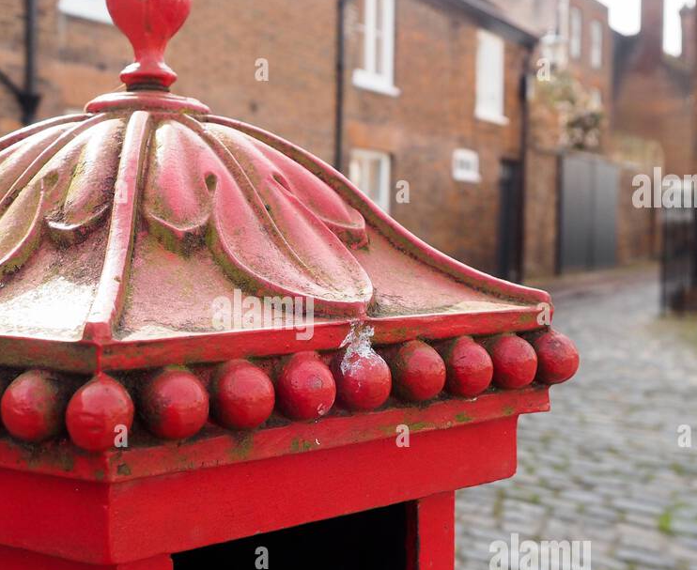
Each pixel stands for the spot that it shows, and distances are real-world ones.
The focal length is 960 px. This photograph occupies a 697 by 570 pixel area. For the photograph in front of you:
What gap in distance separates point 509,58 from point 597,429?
1387cm

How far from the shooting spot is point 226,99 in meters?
12.1

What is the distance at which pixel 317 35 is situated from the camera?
555 inches

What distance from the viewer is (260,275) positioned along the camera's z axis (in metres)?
1.00

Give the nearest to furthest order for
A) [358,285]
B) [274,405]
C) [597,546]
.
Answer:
[274,405] < [358,285] < [597,546]

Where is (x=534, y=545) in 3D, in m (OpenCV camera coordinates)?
(0.95, 1.34, 4.93)

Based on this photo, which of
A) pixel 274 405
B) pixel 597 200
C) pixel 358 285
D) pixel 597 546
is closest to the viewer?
pixel 274 405

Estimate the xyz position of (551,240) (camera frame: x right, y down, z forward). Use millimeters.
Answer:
(4728, -1002, 23068)

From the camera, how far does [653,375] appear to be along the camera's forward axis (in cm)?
1074

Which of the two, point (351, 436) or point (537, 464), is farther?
point (537, 464)

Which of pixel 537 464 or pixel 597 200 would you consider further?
pixel 597 200

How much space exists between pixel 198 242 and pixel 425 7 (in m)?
16.9

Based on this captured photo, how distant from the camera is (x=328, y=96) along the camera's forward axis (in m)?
14.4

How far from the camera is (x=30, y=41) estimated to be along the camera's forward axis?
961cm

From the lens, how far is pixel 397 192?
1608 cm

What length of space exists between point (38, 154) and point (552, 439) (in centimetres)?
672

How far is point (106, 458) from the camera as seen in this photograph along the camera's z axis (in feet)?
2.65

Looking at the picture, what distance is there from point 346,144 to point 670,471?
924cm

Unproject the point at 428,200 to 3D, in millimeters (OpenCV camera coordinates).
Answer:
(1408, -1486, 17394)

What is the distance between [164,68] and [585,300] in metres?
18.4

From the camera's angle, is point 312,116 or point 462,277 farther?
point 312,116

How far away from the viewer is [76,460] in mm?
821

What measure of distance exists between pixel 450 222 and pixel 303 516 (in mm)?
17369
